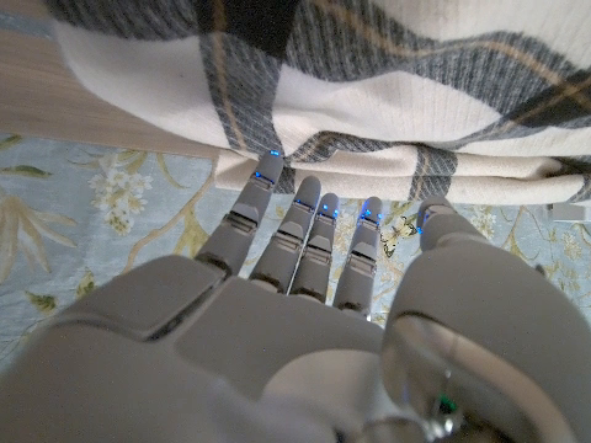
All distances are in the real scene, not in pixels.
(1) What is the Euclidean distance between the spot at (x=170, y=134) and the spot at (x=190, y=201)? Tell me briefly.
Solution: ~11.7 cm
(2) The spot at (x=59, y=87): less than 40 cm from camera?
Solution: Yes
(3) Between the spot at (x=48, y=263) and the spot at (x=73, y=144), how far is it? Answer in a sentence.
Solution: My estimate is 15.0 cm.
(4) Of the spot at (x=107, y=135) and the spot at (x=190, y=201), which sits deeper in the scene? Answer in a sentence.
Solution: The spot at (x=190, y=201), it's more distant.
